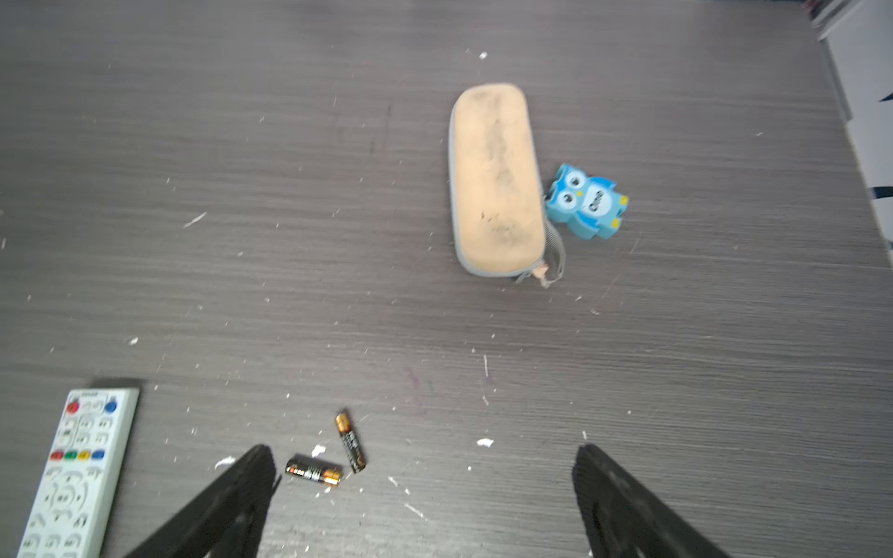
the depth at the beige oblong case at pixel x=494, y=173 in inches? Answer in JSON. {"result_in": 10.7}
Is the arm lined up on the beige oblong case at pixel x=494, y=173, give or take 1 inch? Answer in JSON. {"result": false}
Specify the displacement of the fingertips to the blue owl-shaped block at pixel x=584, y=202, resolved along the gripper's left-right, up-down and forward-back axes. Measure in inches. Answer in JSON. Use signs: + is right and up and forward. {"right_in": 6.0, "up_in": 0.7, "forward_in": 9.0}
